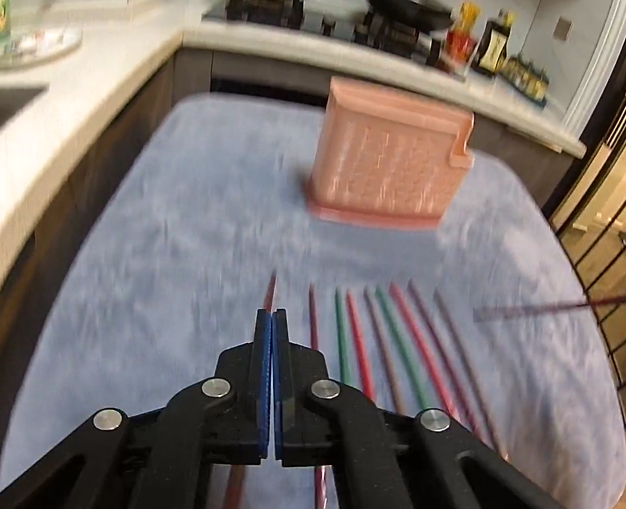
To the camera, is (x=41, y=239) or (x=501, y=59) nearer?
(x=41, y=239)

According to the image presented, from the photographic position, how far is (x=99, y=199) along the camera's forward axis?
17.93 inches

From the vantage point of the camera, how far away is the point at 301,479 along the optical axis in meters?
0.226

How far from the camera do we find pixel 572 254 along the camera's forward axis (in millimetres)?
1077

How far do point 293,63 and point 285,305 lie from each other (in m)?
0.650

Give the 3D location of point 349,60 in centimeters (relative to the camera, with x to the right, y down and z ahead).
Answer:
(9.6, -45.3, 73.8)

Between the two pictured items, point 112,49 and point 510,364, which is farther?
point 112,49

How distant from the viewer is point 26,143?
27.7 centimetres

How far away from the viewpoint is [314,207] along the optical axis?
16.33 inches

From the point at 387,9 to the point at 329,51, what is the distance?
0.335 metres

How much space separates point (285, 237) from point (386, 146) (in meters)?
0.146

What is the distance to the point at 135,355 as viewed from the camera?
0.254m

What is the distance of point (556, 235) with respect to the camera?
3.701 feet

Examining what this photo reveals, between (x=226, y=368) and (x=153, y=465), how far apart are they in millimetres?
40

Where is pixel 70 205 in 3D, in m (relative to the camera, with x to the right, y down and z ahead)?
(-0.305, -0.058, 0.363)

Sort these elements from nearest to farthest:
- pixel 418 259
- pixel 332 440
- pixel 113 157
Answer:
pixel 332 440
pixel 418 259
pixel 113 157

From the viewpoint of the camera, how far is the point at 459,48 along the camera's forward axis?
1073 mm

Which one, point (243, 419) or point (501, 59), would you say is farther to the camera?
point (501, 59)

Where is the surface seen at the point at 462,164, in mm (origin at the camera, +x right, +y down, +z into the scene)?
(180, -102, 381)

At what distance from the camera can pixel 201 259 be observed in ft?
1.104

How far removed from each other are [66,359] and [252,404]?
247 mm

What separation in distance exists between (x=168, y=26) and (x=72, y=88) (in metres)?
0.385

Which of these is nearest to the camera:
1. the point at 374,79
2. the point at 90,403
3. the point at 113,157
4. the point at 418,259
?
the point at 90,403
